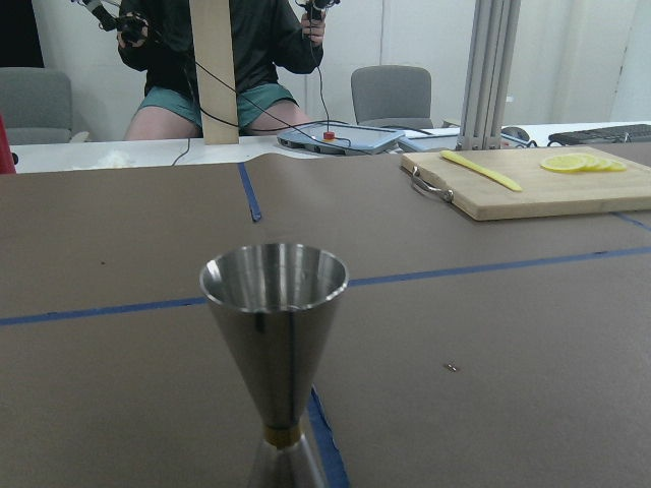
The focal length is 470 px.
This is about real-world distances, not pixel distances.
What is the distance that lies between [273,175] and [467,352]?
399mm

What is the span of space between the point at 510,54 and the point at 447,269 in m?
0.480

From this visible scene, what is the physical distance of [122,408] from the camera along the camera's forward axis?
0.251 metres

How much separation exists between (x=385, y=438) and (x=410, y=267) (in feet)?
0.605

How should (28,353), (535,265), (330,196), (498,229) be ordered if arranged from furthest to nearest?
1. (330,196)
2. (498,229)
3. (535,265)
4. (28,353)

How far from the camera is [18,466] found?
0.218m

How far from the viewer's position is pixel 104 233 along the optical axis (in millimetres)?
454

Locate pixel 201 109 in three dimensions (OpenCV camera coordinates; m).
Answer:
(-0.330, -0.365, 1.257)

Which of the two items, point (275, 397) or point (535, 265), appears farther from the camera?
point (535, 265)

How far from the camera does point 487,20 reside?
708 mm

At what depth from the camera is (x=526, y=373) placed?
278 mm

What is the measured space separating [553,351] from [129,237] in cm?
36.8

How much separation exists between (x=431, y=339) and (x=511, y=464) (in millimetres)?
98

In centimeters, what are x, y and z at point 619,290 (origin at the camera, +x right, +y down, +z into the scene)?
(22.8, 3.4, 36.7)

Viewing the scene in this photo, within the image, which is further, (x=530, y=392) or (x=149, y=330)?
(x=149, y=330)

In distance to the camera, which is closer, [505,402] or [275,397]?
[275,397]

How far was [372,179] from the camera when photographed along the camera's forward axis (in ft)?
2.015

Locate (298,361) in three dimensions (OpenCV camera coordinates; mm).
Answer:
(-9, 37, 150)

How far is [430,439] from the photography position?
23.4 centimetres

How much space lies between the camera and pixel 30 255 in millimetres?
410

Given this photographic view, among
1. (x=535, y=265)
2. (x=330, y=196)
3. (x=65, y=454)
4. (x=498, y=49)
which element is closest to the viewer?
(x=65, y=454)

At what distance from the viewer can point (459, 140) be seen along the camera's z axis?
75.3 cm

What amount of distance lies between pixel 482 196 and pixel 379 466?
35.8cm
